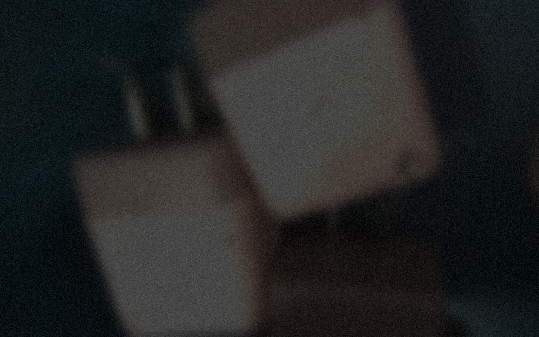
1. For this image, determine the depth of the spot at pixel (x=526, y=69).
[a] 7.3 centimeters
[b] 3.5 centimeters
[a]
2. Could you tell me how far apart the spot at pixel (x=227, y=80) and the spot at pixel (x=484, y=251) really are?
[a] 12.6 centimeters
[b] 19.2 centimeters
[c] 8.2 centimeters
[c]
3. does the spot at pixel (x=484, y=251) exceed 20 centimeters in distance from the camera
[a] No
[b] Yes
[a]
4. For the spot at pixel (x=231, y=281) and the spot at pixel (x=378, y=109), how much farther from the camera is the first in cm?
2.0 centimeters
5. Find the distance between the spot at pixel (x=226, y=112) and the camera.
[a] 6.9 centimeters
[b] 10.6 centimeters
[a]
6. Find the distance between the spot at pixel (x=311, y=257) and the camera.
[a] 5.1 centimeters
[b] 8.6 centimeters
[b]
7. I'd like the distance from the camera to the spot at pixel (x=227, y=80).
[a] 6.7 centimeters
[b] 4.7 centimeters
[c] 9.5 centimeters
[a]
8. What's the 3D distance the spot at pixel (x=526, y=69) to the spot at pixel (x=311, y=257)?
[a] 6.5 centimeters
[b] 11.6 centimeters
[a]
